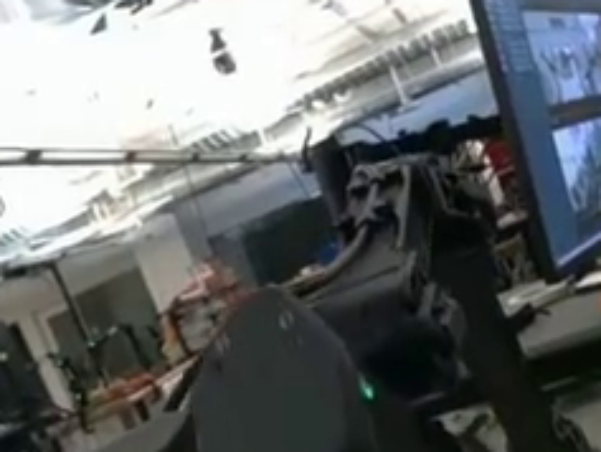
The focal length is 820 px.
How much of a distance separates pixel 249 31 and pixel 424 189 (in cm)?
479.2

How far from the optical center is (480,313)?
614mm

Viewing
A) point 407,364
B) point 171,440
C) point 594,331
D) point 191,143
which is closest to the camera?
point 171,440

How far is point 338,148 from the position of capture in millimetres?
1261

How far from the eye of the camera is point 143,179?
5152 mm

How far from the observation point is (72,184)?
5.067m

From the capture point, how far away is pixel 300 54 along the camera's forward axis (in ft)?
16.909

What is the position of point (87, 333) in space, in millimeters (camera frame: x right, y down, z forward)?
(-1268, 655, 5020)

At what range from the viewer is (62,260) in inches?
198.47

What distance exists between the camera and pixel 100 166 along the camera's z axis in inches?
200.33

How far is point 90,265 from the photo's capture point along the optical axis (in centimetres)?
506.7

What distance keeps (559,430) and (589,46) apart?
2.603ft

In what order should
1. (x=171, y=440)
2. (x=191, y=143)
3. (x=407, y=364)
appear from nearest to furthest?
(x=171, y=440) < (x=407, y=364) < (x=191, y=143)

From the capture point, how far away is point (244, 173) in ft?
17.200

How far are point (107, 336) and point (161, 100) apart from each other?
145.7 cm

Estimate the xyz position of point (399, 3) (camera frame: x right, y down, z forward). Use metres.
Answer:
(0.623, -1.363, 5.192)

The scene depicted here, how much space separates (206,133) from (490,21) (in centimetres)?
422.9

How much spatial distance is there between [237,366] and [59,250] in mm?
4980

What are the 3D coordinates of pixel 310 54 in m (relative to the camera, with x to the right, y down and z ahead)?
(0.075, -1.039, 5.171)

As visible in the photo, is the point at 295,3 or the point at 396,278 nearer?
the point at 396,278

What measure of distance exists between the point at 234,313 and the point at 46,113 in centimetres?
493.9

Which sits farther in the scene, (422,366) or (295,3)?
(295,3)
